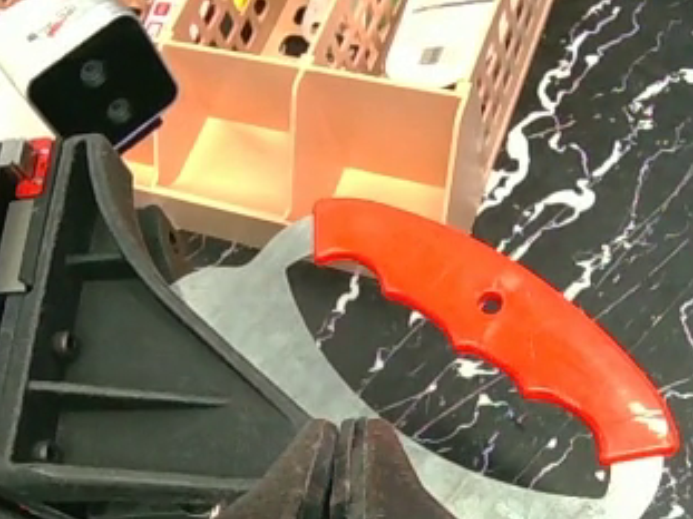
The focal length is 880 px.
### Let me know how far beyond the spot at pixel [139, 61] the spot at pixel [513, 59] sits along the viewing direction.
199 mm

### Work out how far the spot at pixel [382, 252] is from the spot at pixel [139, 61].
106 mm

### depth from camera for the spot at pixel [433, 74]
470 mm

### Does the spot at pixel [520, 45] fall at a range of less than 200 mm from the camera? Return a boolean.
false

### The spot at pixel [281, 486] vs the spot at pixel [622, 368]: is the first one farther from the camera? Return a boolean.
false

